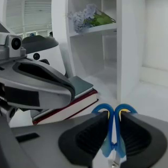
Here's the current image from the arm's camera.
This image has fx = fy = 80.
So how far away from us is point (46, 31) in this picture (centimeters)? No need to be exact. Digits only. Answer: 423
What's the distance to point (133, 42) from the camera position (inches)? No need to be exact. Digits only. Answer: 8
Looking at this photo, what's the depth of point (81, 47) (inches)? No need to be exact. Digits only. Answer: 16
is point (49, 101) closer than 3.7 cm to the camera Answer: no
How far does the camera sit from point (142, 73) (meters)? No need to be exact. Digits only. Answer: 0.34
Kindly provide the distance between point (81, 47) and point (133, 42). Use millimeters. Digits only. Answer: 274
